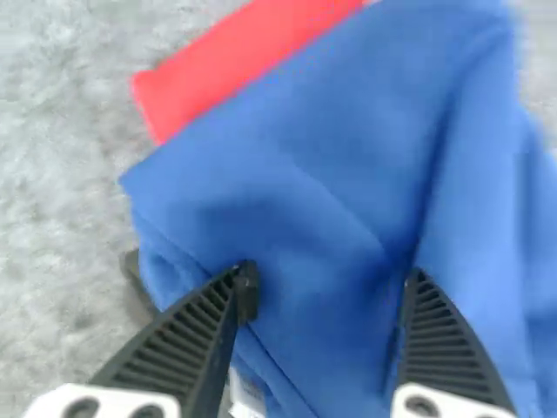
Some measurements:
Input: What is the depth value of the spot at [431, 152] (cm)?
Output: 15.4cm
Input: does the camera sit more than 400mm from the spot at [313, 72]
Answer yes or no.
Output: no
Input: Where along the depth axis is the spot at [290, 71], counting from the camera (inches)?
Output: 6.2in
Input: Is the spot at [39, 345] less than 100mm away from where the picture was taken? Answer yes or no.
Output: no
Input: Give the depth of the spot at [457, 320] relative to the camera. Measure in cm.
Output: 9.8cm
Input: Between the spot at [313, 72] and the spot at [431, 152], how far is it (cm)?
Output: 5.6cm
